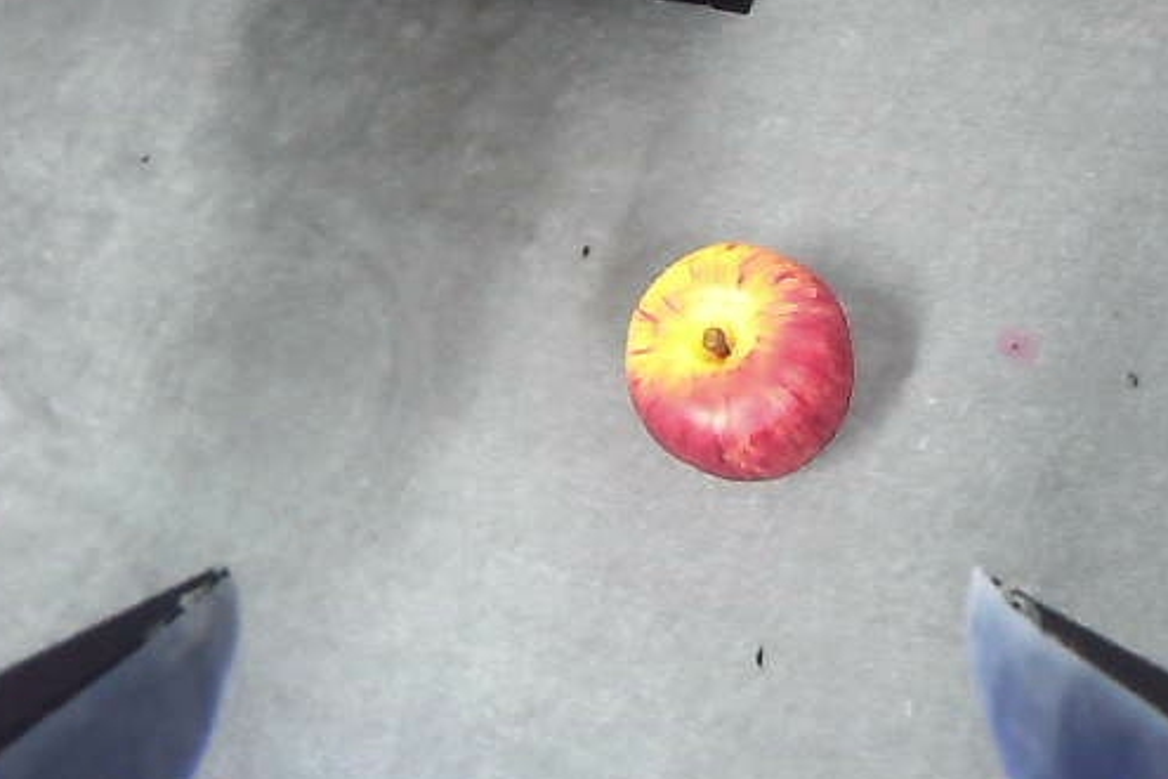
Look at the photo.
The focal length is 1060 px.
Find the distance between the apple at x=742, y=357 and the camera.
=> 31.3 cm
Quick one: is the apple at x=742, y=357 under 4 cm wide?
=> nope
